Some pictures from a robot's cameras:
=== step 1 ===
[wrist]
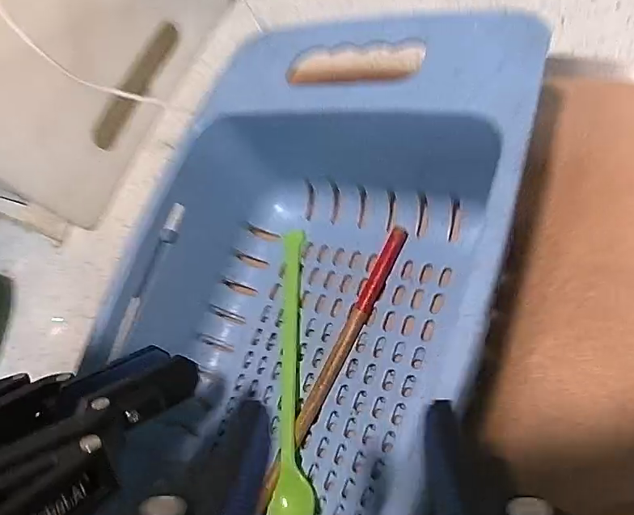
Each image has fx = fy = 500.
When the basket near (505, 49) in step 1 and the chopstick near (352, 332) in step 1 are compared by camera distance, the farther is the chopstick.
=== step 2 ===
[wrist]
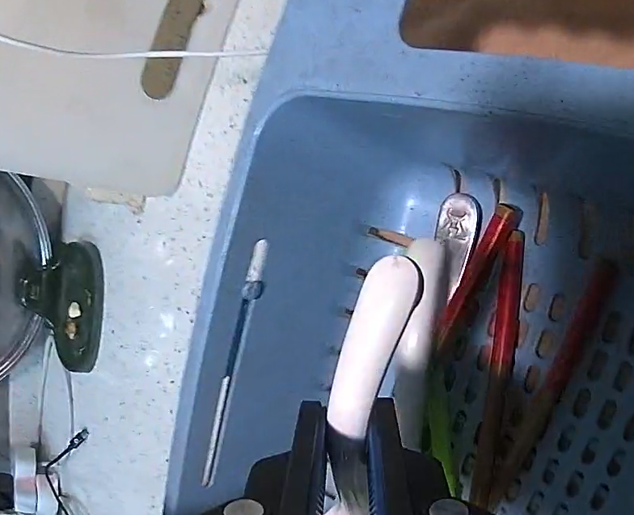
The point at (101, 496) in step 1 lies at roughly 124 mm from the camera.
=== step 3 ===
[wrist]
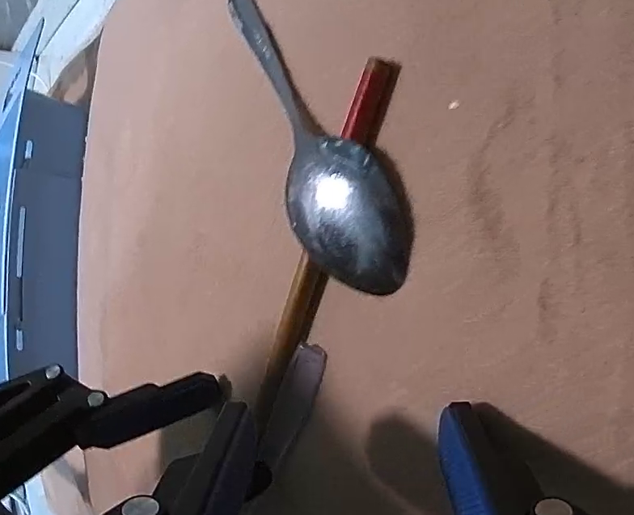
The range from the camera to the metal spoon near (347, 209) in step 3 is 135 mm.
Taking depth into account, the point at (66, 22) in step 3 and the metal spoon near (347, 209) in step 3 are 606 mm apart.
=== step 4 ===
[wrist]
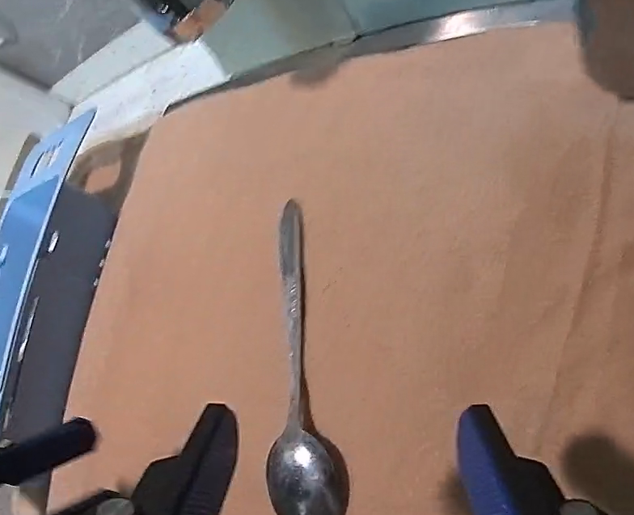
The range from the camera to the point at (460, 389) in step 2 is 179 mm.
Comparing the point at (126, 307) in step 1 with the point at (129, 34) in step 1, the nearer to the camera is the point at (126, 307) in step 1.
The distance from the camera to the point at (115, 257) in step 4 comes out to 371 mm.
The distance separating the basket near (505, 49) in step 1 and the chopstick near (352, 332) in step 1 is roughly 150 mm.
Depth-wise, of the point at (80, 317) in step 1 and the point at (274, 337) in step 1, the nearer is the point at (274, 337) in step 1.
